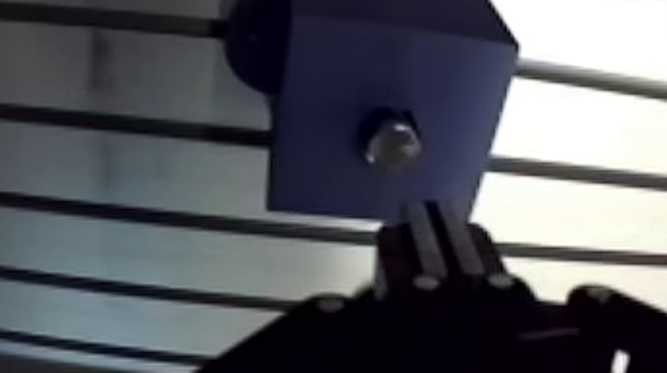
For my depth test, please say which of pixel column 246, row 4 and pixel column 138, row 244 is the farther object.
pixel column 138, row 244
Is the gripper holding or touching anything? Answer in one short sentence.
Its closed fingertips are at the lower edge of a dark blue block, but it's unclear whether they touch it.
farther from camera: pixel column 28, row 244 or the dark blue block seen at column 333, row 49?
pixel column 28, row 244
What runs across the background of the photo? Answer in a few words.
Dark, roughly parallel bars
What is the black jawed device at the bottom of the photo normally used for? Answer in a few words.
Gripping and moving objects
